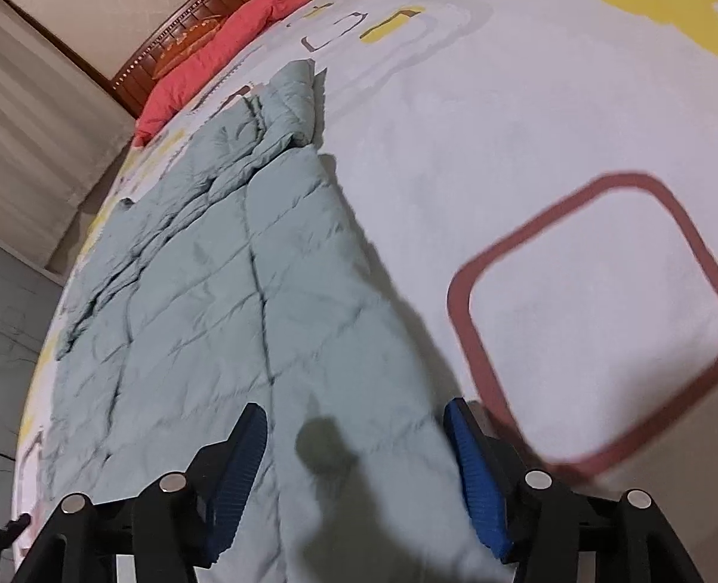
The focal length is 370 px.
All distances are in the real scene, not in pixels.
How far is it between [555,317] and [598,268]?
0.025 m

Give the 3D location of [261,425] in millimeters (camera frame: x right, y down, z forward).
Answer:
(-32, 43, 112)

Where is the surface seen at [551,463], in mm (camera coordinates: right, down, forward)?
(56, 49, 88)

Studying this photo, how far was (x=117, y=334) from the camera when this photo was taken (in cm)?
27.5

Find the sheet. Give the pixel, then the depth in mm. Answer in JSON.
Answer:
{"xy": [590, 169], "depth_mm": 127}

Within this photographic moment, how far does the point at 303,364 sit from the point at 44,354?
852 mm

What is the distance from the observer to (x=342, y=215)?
187mm

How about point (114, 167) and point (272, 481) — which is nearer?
point (272, 481)

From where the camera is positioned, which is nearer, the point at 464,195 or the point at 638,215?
the point at 638,215

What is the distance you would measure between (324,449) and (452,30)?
336mm

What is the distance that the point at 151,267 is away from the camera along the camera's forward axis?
30.0 centimetres

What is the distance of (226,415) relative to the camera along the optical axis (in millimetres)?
156

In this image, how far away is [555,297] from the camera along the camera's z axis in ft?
0.371

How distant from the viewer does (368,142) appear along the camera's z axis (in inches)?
8.93

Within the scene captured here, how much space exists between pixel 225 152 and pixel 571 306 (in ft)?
1.114

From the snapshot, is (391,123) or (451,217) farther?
(391,123)

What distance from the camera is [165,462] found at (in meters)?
0.164

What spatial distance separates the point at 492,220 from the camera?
0.144 metres
